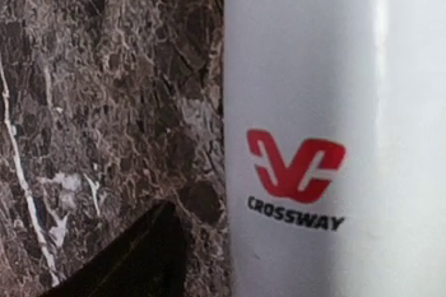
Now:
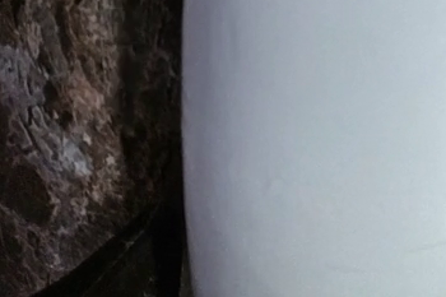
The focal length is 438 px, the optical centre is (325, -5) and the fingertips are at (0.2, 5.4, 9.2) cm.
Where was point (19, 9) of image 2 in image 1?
[204, 76]
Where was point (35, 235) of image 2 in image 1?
[206, 231]
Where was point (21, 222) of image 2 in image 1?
[197, 221]
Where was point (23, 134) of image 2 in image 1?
[205, 160]
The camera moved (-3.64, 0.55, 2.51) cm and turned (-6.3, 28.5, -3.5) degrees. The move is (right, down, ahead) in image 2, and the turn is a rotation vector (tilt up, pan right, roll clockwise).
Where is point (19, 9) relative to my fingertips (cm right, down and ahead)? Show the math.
Match in image 1: (204, 76)
Lens distortion: too large to triangulate
Depth ≈ 8.3 cm
Right of the camera ≈ -7.0 cm
Down from the camera ≈ 0.3 cm
Offset = (right, down, depth) − fingertips = (-7.0, 0.3, 8.3) − (0.2, 5.4, 9.2) = (-7.2, -5.1, -0.9) cm
Would closing now pinch that exact spot? no
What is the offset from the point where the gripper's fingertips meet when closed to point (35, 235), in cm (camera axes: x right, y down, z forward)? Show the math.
Match in image 1: (206, 231)
Lens distortion: too large to triangulate
Depth ≈ 8.3 cm
Right of the camera ≈ -7.5 cm
Down from the camera ≈ 6.2 cm
Offset = (right, down, depth) − fingertips = (-7.5, 6.2, 8.3) − (0.2, 5.4, 9.2) = (-7.7, 0.8, -0.9) cm
Would closing now pinch that exact spot? no
